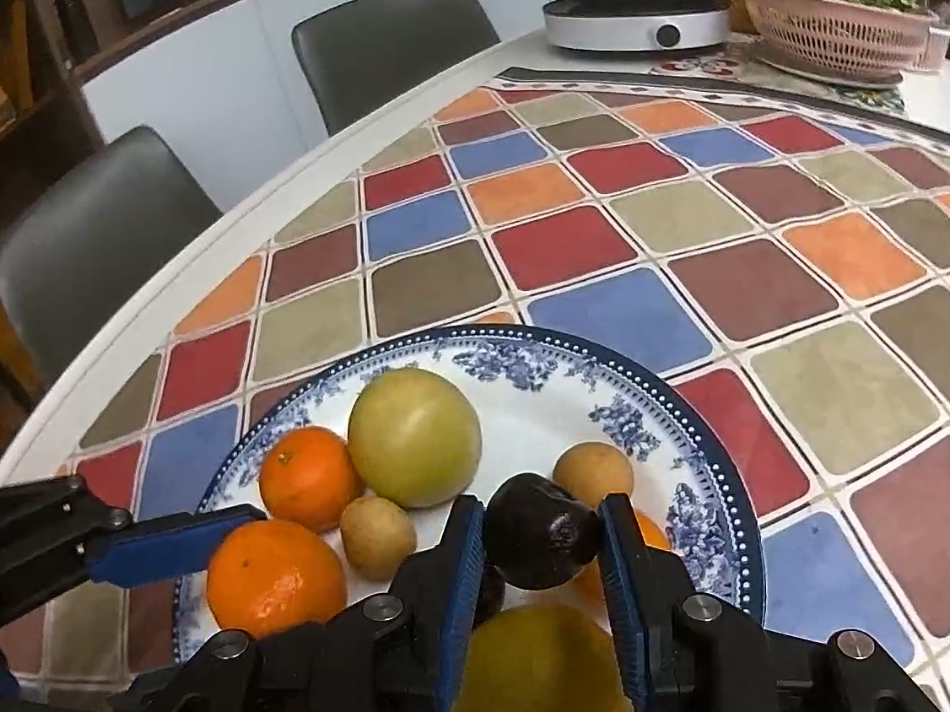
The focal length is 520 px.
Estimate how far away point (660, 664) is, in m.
0.069
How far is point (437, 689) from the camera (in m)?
0.064
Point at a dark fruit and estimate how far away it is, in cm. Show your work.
Location: (543, 536)
Opposite edges: (489, 501), (580, 569)
Apparent span = sqrt((580 - 489)^2 + (569 - 501)^2) = 114 px
Real span ≈ 2.6 cm
Distance from the camera = focal length * real span / apparent span = 520 * 2.6 / 114 = 11.9 cm
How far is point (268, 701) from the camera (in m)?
0.059
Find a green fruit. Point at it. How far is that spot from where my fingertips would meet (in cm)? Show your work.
Where the fingertips would meet: pixel (544, 514), depth ≈ 12.9 cm
Green fruit: pixel (412, 427), depth ≈ 16.5 cm
Ahead = object depth - fingertip depth = 16.5 - 12.9 = 3.6 cm
Right of the fingertips ≈ -4.2 cm
Down from the fingertips ≈ -1.8 cm
Straight-line distance = sqrt(ahead^2 + right^2 + down^2) = sqrt(3.6^2 + (-4.2)^2 + (-1.8)^2) = 5.8 cm
